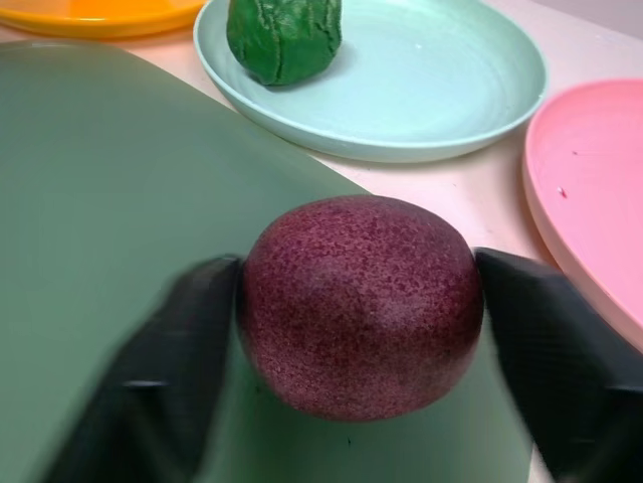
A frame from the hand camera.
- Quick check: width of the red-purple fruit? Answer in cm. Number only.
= 5.5
